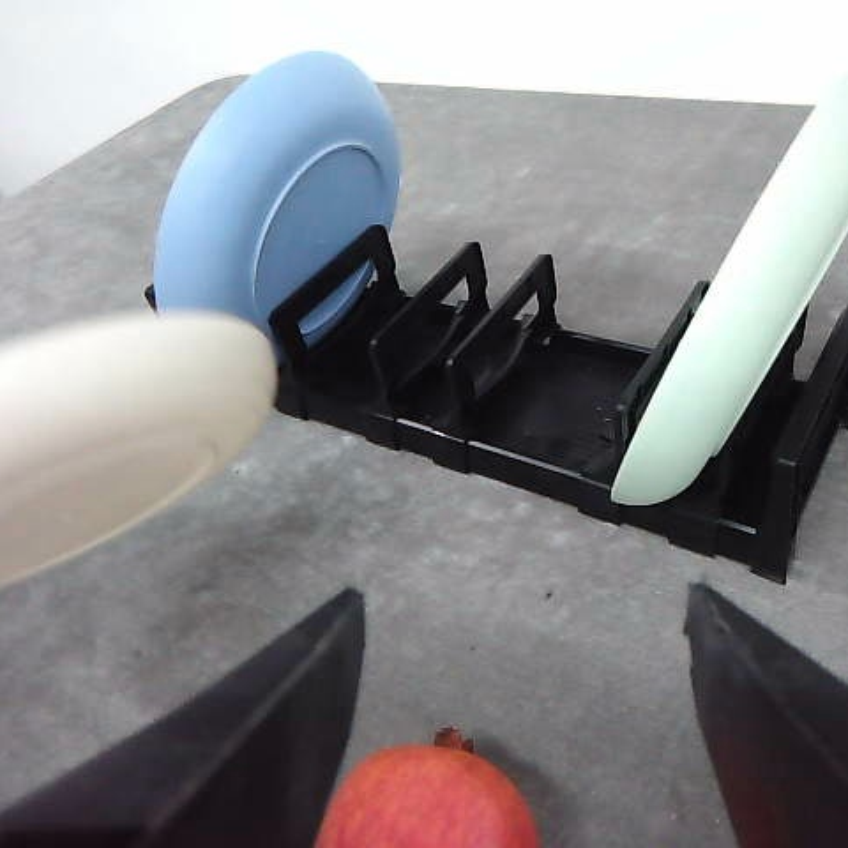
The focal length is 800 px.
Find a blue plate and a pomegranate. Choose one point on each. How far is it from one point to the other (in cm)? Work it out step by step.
Blue plate: at (288, 172), depth ≈ 40.8 cm
Pomegranate: at (410, 795), depth ≈ 24.9 cm
Offset across the image ≈ 25.7 cm
Depth offset = 40.8 - 24.9 = 15.9 cm
Straight-line distance = sqrt(offset across the image^2 + depth offset^2) = sqrt(25.7^2 + 15.9^2) = 30.2 cm
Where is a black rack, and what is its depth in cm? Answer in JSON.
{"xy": [525, 401], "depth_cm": 46.9}
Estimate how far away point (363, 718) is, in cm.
34.9
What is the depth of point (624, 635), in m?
0.357
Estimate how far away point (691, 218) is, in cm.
59.2
